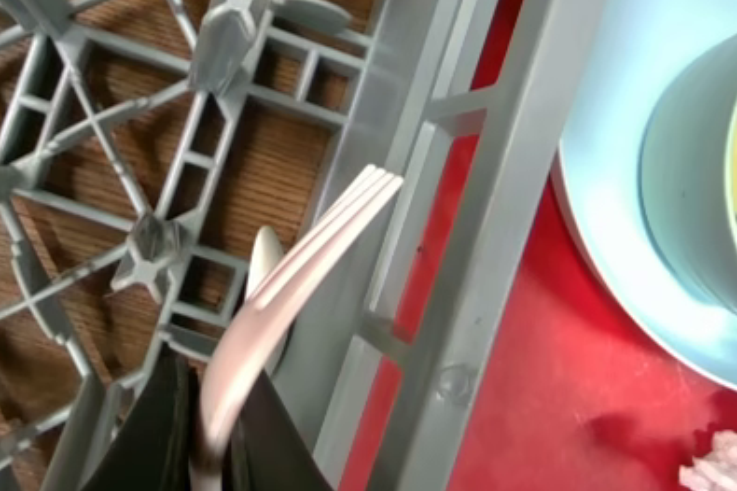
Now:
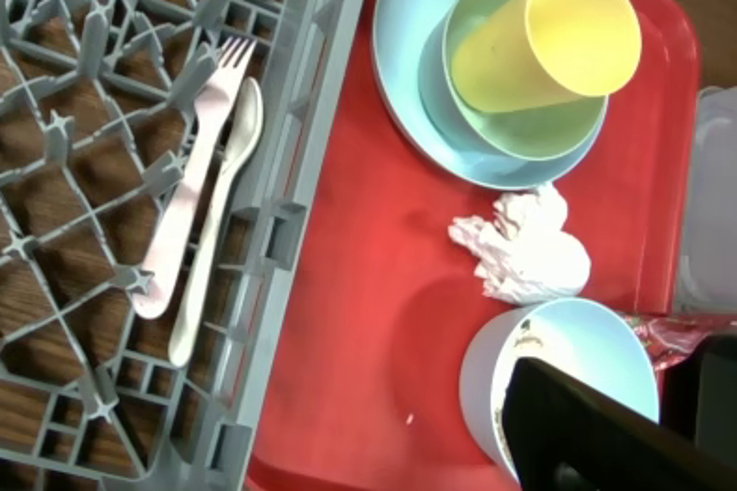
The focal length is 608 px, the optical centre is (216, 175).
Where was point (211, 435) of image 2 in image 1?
out of view
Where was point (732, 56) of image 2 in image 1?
out of view
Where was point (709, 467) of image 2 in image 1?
on the gripper
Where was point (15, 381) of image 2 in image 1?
out of view
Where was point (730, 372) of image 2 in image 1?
out of view
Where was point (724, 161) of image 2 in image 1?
out of view
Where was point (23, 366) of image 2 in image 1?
out of view
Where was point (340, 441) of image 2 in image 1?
out of view
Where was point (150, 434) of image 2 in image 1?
out of view
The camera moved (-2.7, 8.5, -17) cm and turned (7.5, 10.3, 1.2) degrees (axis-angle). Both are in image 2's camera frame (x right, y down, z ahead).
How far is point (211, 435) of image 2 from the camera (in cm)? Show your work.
Match in image 1: out of view, so can't triangulate
Estimated depth ≈ 26.6 cm
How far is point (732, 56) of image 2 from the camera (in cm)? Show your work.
Match in image 1: out of view, so can't triangulate
Estimated depth ≈ 48.1 cm
